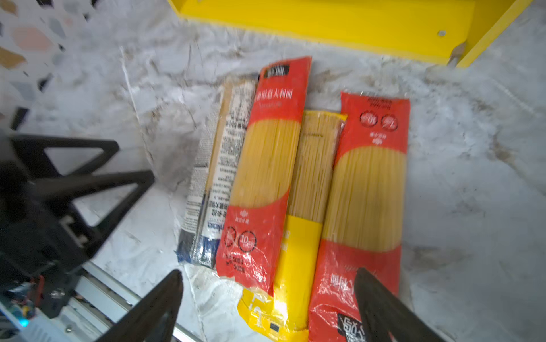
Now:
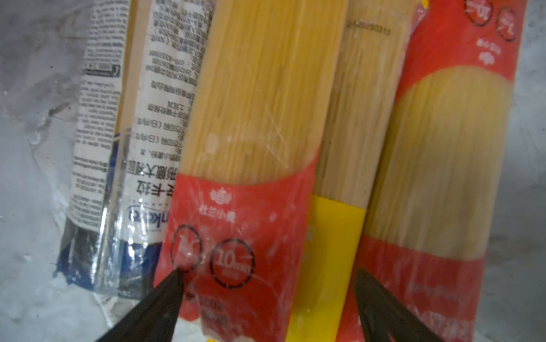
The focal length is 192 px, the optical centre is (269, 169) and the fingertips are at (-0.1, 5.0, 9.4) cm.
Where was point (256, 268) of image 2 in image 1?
[257, 244]
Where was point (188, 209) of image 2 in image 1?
[231, 219]
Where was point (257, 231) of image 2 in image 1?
[258, 227]
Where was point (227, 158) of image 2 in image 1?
[247, 197]
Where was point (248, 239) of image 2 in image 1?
[254, 230]
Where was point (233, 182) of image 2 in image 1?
[249, 207]
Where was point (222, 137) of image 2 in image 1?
[245, 189]
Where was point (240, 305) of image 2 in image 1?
[249, 260]
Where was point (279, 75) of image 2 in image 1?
[269, 161]
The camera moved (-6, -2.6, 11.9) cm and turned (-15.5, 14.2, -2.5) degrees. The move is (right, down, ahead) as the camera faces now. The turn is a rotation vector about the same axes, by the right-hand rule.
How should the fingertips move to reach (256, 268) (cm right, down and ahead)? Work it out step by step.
In image 1: (257, 244)
Lens distortion: small
With the camera's turn undone = (257, 244) rotated by (15.5, -14.2, 2.5) degrees = (207, 189)
Disparity in y = 189 - 268 = -79 px
Pixels from centre = 189 - 169 = 20 px
Depth = (focal length · move down - pixels from centre · move ahead) / disparity = (192 · (-2.6) - 20 · 11.9) / (-79) = (-499.2 - 238) / (-79) = -737.2 / (-79) = 9.3 cm
Right of the camera ≈ -0.6 cm
Down from the camera ≈ 4.5 cm
From the fingertips = (right, down, depth) - fingertips = (-0.6, 4.5, 9.3) - (-0.1, 5.0, 9.4) = (-0.5, -0.5, -0.1) cm
Is that point where the fingertips would close? yes
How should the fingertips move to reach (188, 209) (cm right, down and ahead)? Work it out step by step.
In image 1: (231, 219)
Lens distortion: small
With the camera's turn undone = (231, 219) rotated by (15.5, -14.2, 2.5) degrees = (179, 165)
Disparity in y = 165 - 209 = -44 px
Pixels from centre = 165 - 169 = -4 px
Depth = (focal length · move down - pixels from centre · move ahead) / disparity = (192 · (-2.6) - (-4) · 11.9) / (-44) = (-499.2 - (-47.6)) / (-44) = -451.6 / (-44) = 10.3 cm
Right of the camera = (x - centre x) · depth / focal length = (188 - 269) · 10.3 / 192 = -4.3 cm
Down from the camera = (y - centre y) · depth / focal length = (209 - 169) · 10.3 / 192 = 2.1 cm
From the fingertips = (right, down, depth) - fingertips = (-4.3, 2.1, 10.3) - (-0.1, 5.0, 9.4) = (-4.2, -2.9, 0.9) cm
Is that point where the fingertips would close? no
